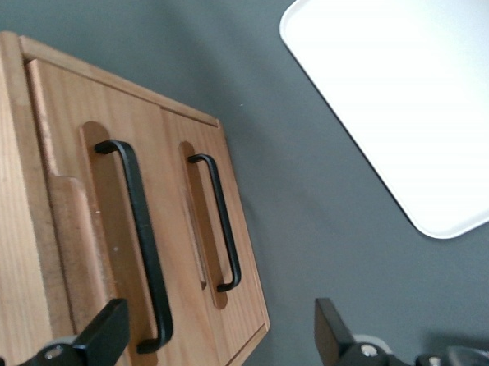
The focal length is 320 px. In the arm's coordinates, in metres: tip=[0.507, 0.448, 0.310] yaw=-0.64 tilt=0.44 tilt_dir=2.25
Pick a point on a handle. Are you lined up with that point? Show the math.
Handle: at (147, 346)
Where the gripper would land: (327, 225)
Gap right in the picture ≈ -0.090 m
Gap up in the picture ≈ -0.063 m
Picture right, in the arm's axes = (cos(yaw), sin(yaw)) = (cos(-0.64), sin(-0.64)) = (0.802, -0.597)
Picture up, in the arm's axes = (-sin(yaw), cos(yaw)) = (0.597, 0.802)
Move = gap right · picture right + gap up · picture up = -0.090 · (0.802, -0.597) + (-0.063) · (0.597, 0.802) = (-0.110, 0.003) m
Target = tip + move = (0.507, 0.448) + (-0.110, 0.003) = (0.397, 0.451) m
Distance to move = √((-0.110)² + 0.003²) = 0.110 m
Lined up (within 0.02 m)? 0.110 ≥ 0.02, so no
